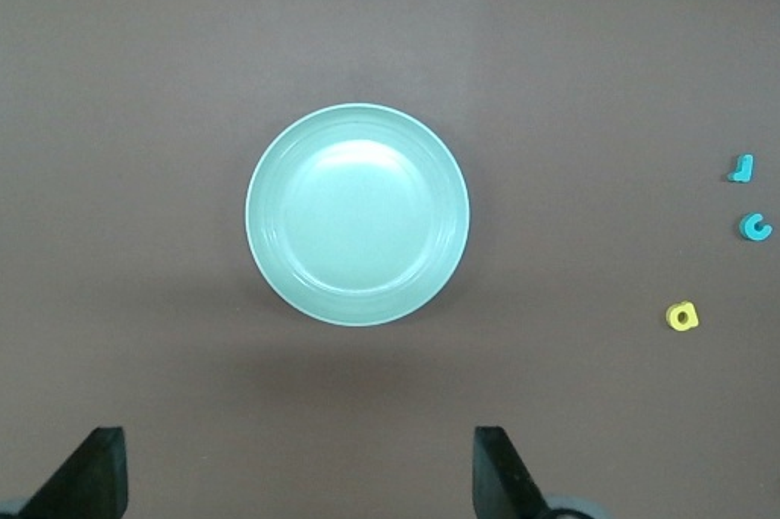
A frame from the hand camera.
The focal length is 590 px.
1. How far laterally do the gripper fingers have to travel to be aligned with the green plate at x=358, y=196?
right by 2.8 cm
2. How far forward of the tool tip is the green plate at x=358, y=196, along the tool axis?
38.0 cm
